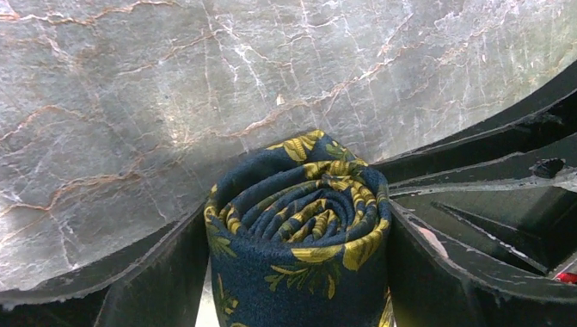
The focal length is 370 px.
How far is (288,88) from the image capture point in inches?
6.69

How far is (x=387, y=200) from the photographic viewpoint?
13.3 centimetres

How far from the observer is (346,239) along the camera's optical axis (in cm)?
11.4

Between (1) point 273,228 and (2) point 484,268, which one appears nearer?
(2) point 484,268

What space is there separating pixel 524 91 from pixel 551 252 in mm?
196

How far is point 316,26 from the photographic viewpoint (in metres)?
0.17

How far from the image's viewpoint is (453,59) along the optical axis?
0.769ft

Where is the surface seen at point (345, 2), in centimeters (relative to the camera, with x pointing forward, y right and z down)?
(18.0, 2.8, -7.8)

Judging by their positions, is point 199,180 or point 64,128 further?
point 199,180

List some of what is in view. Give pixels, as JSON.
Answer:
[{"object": "tie", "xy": [300, 215]}]

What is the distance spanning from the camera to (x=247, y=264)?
112 mm

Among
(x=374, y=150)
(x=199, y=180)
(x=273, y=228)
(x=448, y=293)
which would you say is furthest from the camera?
(x=374, y=150)

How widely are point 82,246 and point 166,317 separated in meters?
0.06

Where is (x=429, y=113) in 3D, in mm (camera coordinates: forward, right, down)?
(229, 88, -31)

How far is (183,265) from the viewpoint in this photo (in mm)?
110

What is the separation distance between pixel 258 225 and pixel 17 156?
0.08 metres

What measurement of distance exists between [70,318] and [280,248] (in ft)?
0.20

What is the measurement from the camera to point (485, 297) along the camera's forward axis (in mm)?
62
